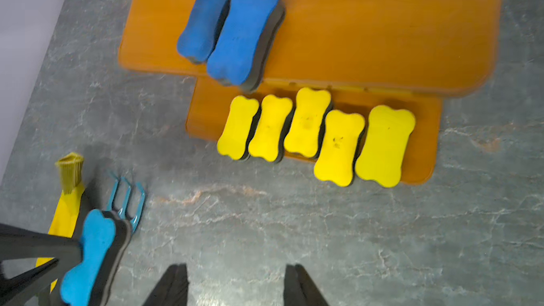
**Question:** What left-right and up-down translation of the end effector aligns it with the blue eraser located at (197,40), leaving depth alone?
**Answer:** Roughly 0.029m left and 0.052m up.

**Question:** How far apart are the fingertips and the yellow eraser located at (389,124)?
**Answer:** Around 0.233m to the yellow eraser located at (389,124).

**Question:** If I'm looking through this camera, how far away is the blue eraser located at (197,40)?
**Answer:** Somewhere near 0.208m.

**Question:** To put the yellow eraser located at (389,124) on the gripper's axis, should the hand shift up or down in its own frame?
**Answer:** It's down.

